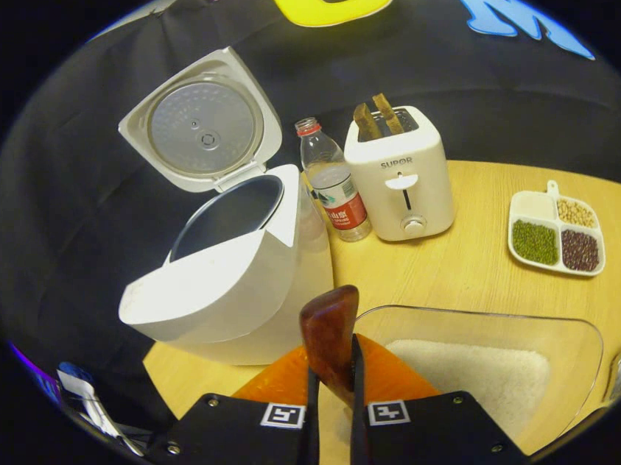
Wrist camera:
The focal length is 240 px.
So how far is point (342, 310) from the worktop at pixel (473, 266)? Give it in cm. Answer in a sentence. My estimate is 25.2 centimetres.
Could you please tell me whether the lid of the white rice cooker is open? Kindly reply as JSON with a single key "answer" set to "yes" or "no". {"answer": "yes"}
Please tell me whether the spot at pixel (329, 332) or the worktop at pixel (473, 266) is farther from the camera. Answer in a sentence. The worktop, it's more distant.
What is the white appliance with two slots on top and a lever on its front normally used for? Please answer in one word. Toasting
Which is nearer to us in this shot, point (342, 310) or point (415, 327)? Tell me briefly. Point (342, 310), by the look of it.
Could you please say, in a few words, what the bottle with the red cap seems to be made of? Clear plastic
